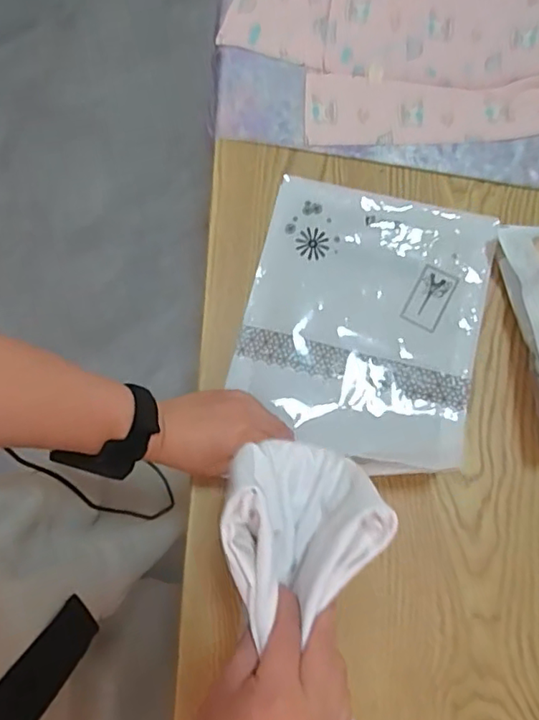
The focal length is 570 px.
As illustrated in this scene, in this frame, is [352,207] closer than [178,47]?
Yes

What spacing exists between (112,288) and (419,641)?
1.124 m

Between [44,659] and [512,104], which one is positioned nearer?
[44,659]

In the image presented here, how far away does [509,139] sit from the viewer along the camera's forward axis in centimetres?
63.5

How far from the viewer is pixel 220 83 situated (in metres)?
0.669

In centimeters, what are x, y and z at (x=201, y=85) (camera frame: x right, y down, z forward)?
(-17.4, -69.7, 141.8)

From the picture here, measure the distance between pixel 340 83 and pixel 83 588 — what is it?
589mm

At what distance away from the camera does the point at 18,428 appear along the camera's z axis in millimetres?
383

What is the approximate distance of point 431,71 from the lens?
0.648m

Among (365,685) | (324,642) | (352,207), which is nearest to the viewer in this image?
(324,642)

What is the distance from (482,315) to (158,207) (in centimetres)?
103.2

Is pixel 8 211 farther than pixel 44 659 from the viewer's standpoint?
Yes

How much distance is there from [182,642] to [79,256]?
1.086 metres

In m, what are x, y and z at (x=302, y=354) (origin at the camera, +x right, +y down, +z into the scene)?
(0.034, -0.007, 0.588)

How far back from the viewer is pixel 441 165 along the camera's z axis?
634mm

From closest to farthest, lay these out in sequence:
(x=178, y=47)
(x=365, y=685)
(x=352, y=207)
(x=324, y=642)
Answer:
(x=324, y=642), (x=365, y=685), (x=352, y=207), (x=178, y=47)

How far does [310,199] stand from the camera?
618 millimetres

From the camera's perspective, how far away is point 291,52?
25.98 inches

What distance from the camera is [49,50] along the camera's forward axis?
1.496 metres

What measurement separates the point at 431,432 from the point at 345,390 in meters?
0.091

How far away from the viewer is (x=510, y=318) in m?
0.594

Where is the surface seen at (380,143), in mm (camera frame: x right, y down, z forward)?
(126, -246, 639)

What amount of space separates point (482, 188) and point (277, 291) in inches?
10.20
